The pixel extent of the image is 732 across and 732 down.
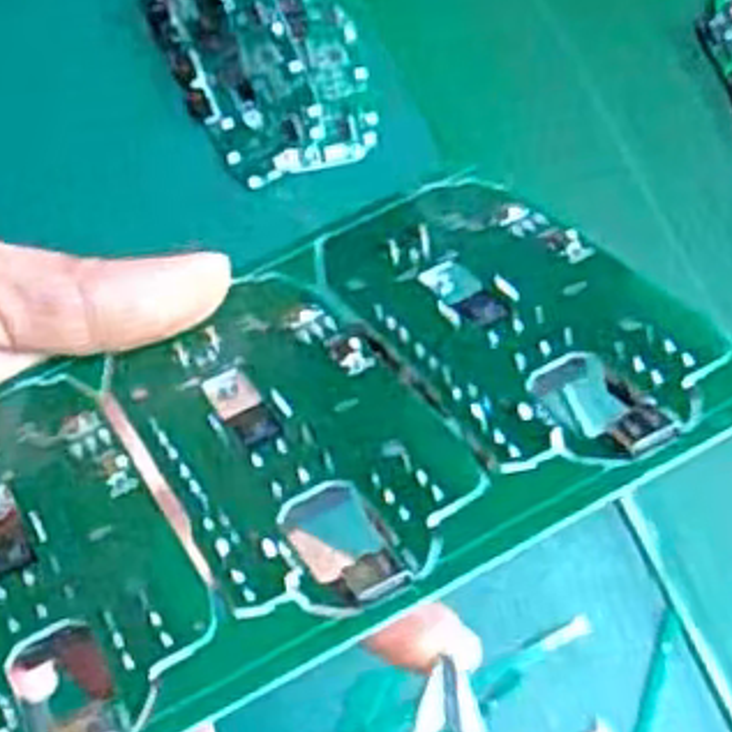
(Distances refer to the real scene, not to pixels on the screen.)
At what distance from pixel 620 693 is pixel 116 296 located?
296 millimetres

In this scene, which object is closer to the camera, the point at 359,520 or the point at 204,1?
the point at 359,520

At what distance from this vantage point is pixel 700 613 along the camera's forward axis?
0.50 metres

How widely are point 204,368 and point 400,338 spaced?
0.04 m

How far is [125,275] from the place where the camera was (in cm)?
26.6

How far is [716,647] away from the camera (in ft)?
1.65

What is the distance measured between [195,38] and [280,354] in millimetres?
298

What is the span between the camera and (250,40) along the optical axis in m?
0.52

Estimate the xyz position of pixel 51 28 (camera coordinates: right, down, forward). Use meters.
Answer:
(-0.125, -0.134, 0.534)

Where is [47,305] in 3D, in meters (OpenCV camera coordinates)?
(-0.063, -0.012, 0.264)

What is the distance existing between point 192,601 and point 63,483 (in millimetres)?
45

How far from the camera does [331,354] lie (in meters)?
0.26

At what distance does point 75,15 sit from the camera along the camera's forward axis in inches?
21.02

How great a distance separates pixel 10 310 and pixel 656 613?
310mm

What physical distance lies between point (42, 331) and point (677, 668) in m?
0.31

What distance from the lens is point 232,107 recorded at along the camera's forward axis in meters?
0.52

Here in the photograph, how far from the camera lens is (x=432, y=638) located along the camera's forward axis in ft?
0.88

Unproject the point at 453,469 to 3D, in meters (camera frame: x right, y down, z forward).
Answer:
(0.014, 0.017, 0.222)

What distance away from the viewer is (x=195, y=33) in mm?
524
